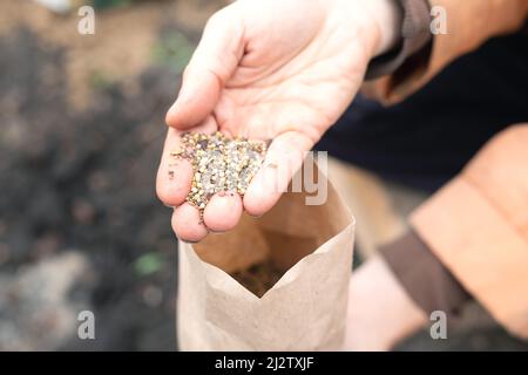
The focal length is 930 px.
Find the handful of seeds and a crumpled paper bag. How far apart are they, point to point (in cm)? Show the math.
Handful of seeds: at (220, 164), depth ≈ 55.8 cm
Crumpled paper bag: at (288, 300), depth ≈ 51.4 cm
Offset across the image ≈ 8.6 cm
Depth offset = 55.8 - 51.4 = 4.4 cm
Distance = √(offset across the image² + depth offset²) = √(8.6² + 4.4²) = 9.7 cm
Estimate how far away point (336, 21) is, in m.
0.623
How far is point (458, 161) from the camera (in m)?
0.756
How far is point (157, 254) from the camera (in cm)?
80.8
